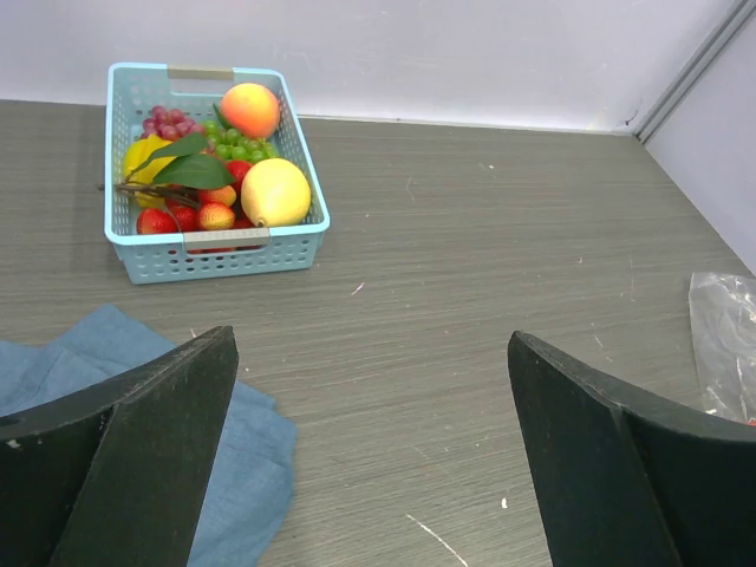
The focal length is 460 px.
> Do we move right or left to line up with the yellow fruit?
left
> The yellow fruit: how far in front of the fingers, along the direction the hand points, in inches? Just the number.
11.4
